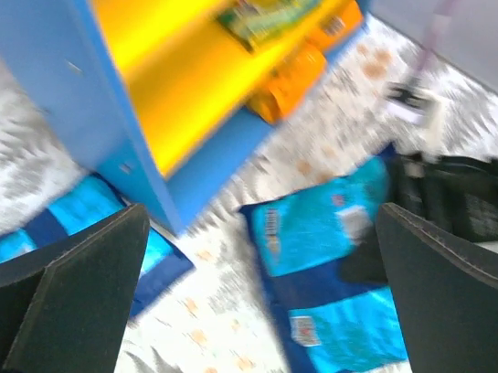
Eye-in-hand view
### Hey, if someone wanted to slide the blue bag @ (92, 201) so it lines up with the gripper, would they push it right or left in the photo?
right

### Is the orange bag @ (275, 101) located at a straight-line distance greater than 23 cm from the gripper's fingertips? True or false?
true

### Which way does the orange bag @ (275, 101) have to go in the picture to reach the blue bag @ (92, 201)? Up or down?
down

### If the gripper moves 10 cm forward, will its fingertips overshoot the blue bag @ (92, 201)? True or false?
false

